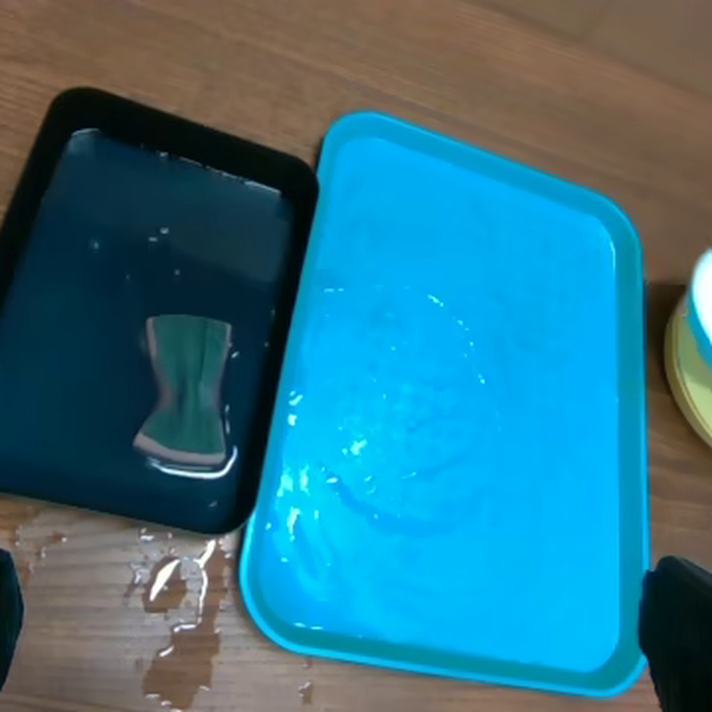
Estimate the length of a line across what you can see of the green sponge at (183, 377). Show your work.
Actual size ≈ 9.2 cm
Edges: (179, 463), (186, 315)
Size in the image = √((186 − 179)² + (463 − 315)²) = 148 px
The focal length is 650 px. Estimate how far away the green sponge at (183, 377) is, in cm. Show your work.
Distance = focal length × actual size / size in the image = 650 × 9.2 / 148 = 40.4 cm
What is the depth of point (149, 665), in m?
0.365
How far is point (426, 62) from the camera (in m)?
0.584
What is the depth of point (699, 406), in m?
0.527
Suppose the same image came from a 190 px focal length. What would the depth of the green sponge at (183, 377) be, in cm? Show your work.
Distance = focal length × actual size / size in the image = 190 × 9.2 / 148 = 11.8 cm
